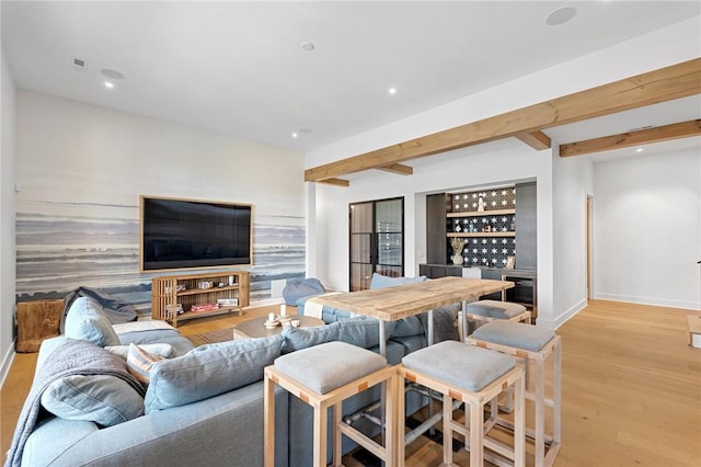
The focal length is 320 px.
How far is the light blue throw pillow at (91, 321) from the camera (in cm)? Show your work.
Opposite edges: (63, 334), (117, 334)
True span ≈ 30.9 cm
Apparent span = 117 - 63 = 54 px
Distance = focal length · true span / apparent span = 320 · 30.9 / 54 = 183.1 cm
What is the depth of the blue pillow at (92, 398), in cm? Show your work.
Opposite edges: (42, 394), (144, 414)
True span ≈ 36.7 cm
Apparent span = √((144 - 42)² + (414 - 394)²) = 104 px
Distance = focal length · true span / apparent span = 320 · 36.7 / 104 = 112.9 cm
